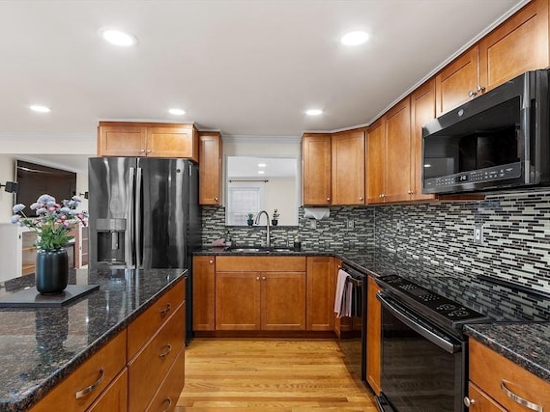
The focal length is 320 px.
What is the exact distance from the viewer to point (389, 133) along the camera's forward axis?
9.16ft

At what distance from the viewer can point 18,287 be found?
165 cm

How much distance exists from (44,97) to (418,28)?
2.76m

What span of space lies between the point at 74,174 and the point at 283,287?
618 cm

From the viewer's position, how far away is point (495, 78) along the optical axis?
1.55 meters

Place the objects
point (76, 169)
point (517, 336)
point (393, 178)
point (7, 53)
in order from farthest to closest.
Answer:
point (76, 169), point (393, 178), point (7, 53), point (517, 336)

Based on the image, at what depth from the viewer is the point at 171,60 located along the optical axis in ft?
6.31

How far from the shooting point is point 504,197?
1.94 m

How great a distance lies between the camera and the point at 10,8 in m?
1.43

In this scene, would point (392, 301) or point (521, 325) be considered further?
point (392, 301)

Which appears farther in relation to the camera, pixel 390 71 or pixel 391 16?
pixel 390 71

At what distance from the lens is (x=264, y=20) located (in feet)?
5.01

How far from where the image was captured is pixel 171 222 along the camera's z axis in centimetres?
309

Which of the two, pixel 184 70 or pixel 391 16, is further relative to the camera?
pixel 184 70

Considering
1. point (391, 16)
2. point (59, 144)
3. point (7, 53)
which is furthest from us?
point (59, 144)

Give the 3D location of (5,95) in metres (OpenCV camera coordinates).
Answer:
(-2.15, -0.88, 2.48)

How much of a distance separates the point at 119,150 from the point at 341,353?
9.64 feet

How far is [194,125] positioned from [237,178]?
35.0 inches

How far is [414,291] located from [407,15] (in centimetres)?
139

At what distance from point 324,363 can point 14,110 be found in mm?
3643

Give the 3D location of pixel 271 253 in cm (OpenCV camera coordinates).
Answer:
(-4, 50, 337)

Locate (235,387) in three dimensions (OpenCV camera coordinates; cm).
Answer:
(-31, 141, 245)

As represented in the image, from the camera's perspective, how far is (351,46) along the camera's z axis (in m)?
1.78
